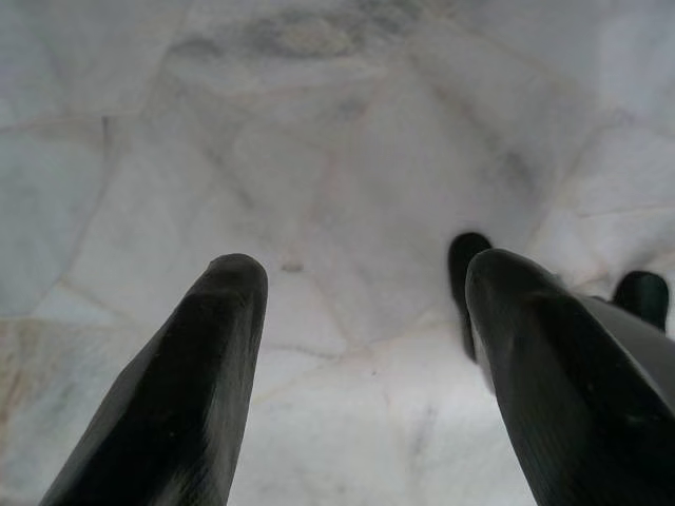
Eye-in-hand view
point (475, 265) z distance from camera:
4 inches
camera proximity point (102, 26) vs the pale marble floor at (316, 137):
the pale marble floor at (316, 137)
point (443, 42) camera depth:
25 inches
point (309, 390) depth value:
26 inches
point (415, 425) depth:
26 inches
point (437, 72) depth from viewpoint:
25 inches
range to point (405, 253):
25 inches
